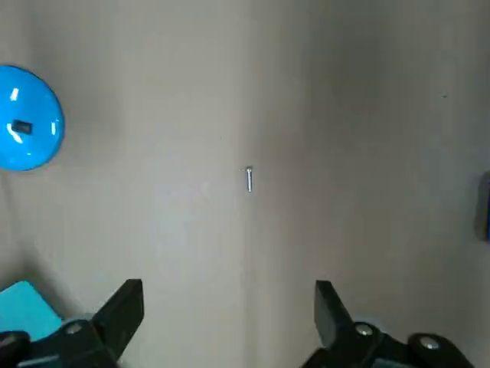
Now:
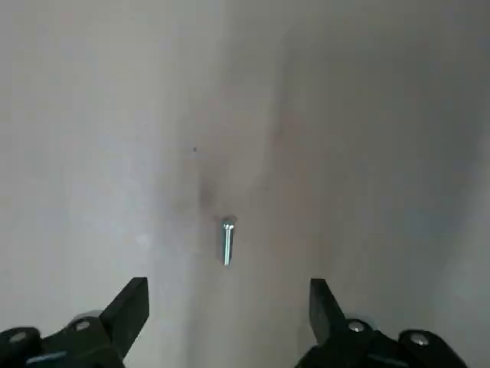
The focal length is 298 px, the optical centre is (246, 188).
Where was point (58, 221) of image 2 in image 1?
[163, 179]
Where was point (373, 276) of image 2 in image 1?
[327, 189]
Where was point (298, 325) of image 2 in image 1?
[292, 221]
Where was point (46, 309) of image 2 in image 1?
[159, 227]
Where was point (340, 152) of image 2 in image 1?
[299, 126]
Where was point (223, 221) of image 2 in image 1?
[245, 168]
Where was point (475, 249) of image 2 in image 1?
[378, 168]
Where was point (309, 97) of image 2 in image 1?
[280, 101]
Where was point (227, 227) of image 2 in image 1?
[248, 171]
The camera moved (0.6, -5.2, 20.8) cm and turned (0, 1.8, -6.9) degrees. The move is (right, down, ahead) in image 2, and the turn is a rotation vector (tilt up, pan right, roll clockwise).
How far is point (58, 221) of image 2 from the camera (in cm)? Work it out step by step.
In image 1: (163, 179)
Lens distortion: small
Corrected for the turn = (163, 179) rotated by (0, -1.8, 6.9) degrees = (155, 168)
Disparity in x = 155 - 58 = 97 px
Pixels from centre = 155 - 246 = -91 px
Depth = (focal length · move right - pixels from centre · move ahead) / disparity = (298 · 0.6 - (-91) · 20.8) / 97 = (178.8 - (-1892.8)) / 97 = 2071.6 / 97 = 21.4 cm
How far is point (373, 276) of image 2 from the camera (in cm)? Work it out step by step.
In image 1: (327, 189)
Lens distortion: small
Corrected for the turn = (327, 189) rotated by (0, -1.8, 6.9) degrees = (316, 198)
Disparity in y = 198 - 276 = -78 px
Pixels from centre = 198 - 188 = 10 px
Depth = (focal length · move down - pixels from centre · move ahead) / disparity = (298 · (-5.2) - 10 · 20.8) / (-78) = (-1549.6 - 208) / (-78) = -1757.6 / (-78) = 22.5 cm
